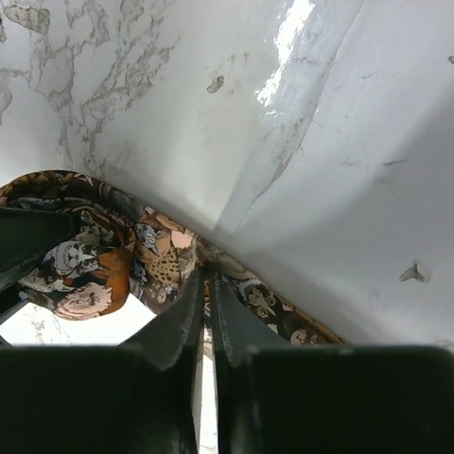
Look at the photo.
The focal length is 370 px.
Input: Determine the axial distance between the fingertips and the cat-print fabric necktie. Answer in centimeters. Tell me briefly.
Output: Something like 1.5 centimetres.
Input: By how much, and which way, is the cat-print fabric necktie off to the side of the gripper in centimeters? Answer in a sentence.
Output: My estimate is 3.3 centimetres left.
